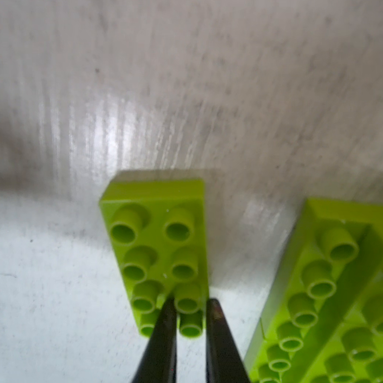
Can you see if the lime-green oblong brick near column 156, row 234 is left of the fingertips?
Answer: yes
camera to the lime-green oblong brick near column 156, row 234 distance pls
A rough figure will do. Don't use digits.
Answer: three inches
